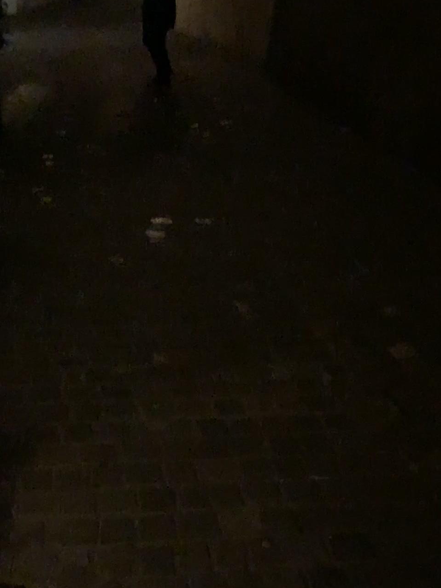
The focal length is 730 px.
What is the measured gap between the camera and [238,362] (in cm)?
266

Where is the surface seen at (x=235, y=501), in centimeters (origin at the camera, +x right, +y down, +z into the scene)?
(4, 56, 196)

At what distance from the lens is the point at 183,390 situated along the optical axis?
246 centimetres

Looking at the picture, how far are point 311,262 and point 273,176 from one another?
4.42 ft

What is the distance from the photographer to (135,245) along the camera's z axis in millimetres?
3719

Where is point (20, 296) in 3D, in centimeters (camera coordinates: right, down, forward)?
(-84, 1, 305)

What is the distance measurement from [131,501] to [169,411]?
1.47 ft

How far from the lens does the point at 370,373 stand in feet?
8.67

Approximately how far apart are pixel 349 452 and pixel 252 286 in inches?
48.9

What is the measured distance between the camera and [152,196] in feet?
14.5

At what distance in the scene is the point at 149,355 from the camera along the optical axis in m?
2.66

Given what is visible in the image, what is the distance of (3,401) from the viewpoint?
7.61 ft

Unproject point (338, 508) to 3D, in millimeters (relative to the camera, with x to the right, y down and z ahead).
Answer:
(319, 575, 1969)

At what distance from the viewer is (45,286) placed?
3.17m

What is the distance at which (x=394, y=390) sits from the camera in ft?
8.33

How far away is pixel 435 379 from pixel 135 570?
4.43 ft

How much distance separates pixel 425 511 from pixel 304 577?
1.45ft
